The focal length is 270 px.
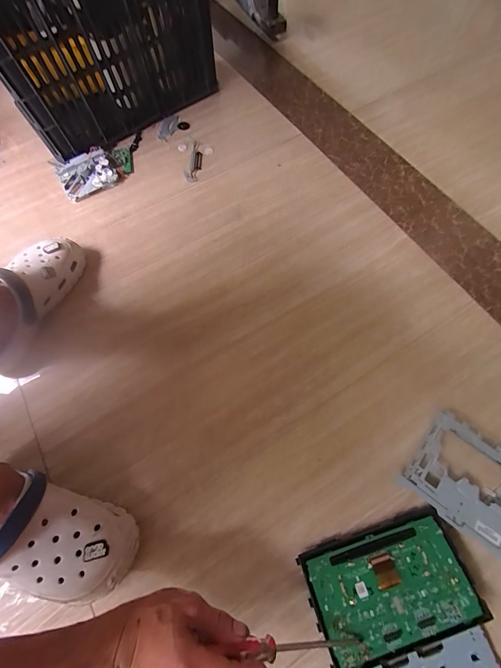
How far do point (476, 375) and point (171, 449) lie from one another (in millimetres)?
527

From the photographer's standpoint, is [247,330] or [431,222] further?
[431,222]

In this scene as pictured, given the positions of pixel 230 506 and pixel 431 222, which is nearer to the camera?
pixel 230 506

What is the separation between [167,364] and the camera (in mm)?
479

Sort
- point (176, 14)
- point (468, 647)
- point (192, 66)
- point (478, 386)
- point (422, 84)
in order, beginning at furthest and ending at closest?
point (422, 84)
point (192, 66)
point (176, 14)
point (478, 386)
point (468, 647)

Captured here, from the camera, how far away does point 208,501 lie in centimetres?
39.1

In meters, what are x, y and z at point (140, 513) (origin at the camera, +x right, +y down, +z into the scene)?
(-0.163, 0.266, 0.394)

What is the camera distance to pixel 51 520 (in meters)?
0.337

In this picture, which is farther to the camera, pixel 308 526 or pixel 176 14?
pixel 176 14

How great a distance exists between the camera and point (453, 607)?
0.327 meters

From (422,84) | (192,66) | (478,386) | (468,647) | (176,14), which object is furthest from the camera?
(422,84)

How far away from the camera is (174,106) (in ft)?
2.229

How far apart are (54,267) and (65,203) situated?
0.720 ft

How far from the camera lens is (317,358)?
46.9 centimetres

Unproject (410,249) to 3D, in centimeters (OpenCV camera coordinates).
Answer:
(32.5, -17.2, 54.2)

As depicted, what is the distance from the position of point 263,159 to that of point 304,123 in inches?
6.42

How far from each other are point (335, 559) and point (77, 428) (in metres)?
0.435

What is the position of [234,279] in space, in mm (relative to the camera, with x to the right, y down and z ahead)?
(-31, -109, 531)

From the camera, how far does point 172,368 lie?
0.477 meters

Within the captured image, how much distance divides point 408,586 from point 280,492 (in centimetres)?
18.8

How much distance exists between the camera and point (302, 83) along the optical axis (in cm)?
69.8

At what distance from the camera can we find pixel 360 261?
1.742 ft

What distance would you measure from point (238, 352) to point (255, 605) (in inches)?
14.09
